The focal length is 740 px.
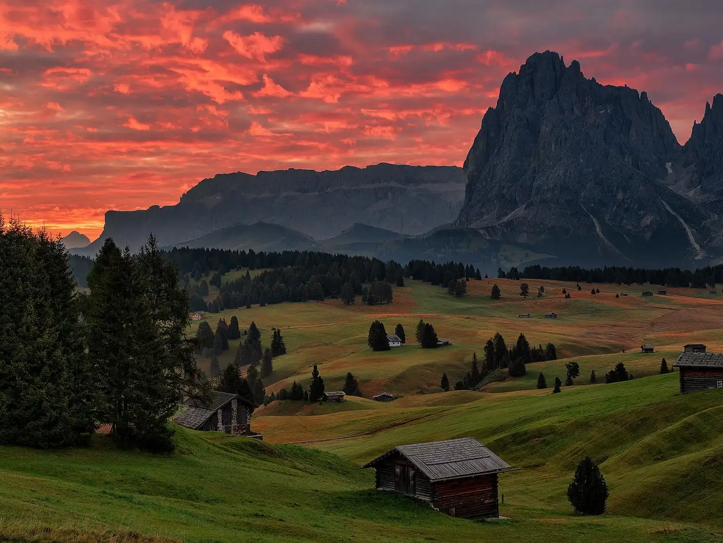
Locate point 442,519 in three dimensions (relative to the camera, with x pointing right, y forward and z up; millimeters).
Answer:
(5008, 46078, -15368)

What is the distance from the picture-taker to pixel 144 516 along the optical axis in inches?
1244

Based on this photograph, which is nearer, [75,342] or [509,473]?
[75,342]

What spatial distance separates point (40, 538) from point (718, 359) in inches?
2598

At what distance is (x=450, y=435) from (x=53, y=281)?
44769mm

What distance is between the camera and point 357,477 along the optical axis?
6413cm

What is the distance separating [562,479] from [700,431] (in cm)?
1168

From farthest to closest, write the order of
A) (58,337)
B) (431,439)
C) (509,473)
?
(431,439) → (509,473) → (58,337)

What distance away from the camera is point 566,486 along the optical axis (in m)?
57.7

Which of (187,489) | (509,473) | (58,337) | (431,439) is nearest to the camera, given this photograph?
(187,489)

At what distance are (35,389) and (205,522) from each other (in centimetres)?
1763

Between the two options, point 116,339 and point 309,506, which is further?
point 116,339

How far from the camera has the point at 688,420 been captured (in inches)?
2437

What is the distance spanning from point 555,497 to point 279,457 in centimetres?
2255

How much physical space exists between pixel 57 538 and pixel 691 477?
4247 centimetres

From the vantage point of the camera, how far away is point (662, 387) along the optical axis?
79642 millimetres

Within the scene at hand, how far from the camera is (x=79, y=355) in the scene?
49.9 m

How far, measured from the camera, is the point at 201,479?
4528 cm

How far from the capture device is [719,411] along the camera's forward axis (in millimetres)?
61775

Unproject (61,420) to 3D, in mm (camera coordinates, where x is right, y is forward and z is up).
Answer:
(-18653, 46094, -9208)

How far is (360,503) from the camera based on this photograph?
155 ft

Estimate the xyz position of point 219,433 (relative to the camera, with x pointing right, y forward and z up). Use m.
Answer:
(-13.89, 72.67, -15.85)
